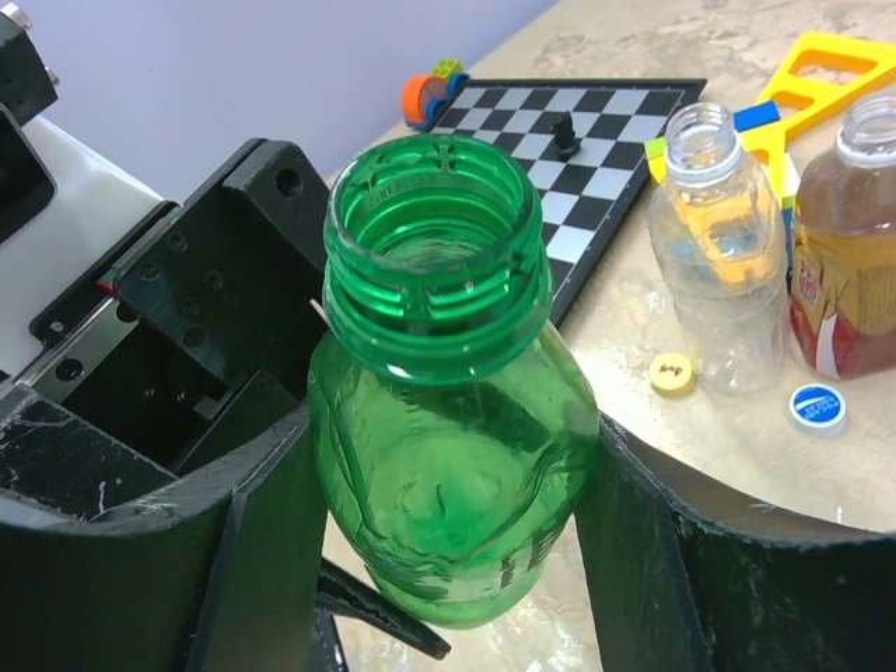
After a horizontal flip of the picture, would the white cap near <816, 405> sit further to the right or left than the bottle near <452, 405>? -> Left
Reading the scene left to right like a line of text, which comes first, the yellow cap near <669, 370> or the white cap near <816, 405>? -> The yellow cap
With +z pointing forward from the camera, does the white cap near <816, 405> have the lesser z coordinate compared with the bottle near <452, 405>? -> No
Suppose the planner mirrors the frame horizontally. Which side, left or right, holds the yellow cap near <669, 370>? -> Left
